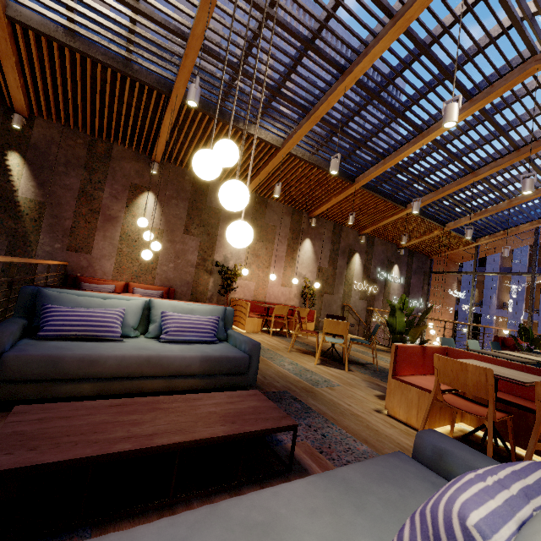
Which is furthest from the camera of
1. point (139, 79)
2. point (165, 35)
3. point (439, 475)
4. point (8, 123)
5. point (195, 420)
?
point (8, 123)

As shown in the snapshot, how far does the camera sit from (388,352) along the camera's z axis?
25.0ft

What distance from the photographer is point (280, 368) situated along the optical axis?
4.29 meters

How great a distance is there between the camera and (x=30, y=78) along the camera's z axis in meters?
5.20

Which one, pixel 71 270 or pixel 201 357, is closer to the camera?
pixel 201 357

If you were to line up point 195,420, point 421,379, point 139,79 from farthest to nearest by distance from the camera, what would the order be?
point 139,79
point 421,379
point 195,420

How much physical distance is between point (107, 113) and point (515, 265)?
31951mm

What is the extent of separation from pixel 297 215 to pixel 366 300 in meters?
4.91

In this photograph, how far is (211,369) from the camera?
275 cm

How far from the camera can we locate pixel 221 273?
789 cm

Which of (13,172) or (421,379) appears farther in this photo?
(13,172)

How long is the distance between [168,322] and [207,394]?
3.84 feet

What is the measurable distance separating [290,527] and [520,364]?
3.55 meters

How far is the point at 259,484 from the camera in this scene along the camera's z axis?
5.49 feet

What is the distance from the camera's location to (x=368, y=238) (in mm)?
11602

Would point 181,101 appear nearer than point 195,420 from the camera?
No

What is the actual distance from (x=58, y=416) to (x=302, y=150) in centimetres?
719

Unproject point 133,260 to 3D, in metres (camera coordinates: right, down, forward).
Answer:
(-3.51, -0.25, 6.96)

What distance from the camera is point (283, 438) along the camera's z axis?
2.25 metres

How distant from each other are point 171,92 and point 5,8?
2.48 metres

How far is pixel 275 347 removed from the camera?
5.95 metres

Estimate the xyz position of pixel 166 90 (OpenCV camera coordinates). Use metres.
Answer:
(-2.08, -3.59, 5.39)

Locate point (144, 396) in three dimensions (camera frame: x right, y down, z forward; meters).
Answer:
(-1.22, 1.22, 2.64)
